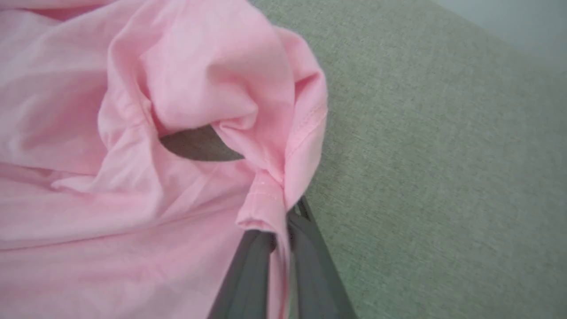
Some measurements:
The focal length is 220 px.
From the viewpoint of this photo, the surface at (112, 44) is 3.8 inches away.
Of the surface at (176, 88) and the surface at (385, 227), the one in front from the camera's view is the surface at (176, 88).
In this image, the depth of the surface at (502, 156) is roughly 5.5 inches.
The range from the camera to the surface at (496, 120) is 5.8 inches.
